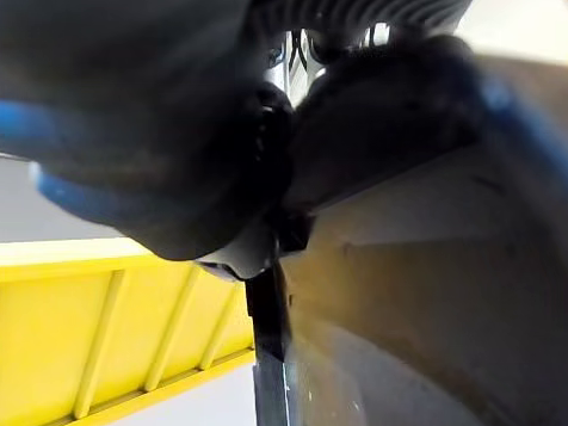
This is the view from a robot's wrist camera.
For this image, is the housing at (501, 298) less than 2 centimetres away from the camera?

No

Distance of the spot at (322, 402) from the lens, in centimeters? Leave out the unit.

8.2

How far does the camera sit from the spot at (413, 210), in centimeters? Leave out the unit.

5.5

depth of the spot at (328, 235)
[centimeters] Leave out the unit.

7.1

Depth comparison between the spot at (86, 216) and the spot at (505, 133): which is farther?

spot at (86, 216)

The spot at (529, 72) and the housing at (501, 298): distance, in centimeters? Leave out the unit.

3.1

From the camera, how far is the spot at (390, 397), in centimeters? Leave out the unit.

6.1

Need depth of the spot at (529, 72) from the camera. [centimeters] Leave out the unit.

4.6

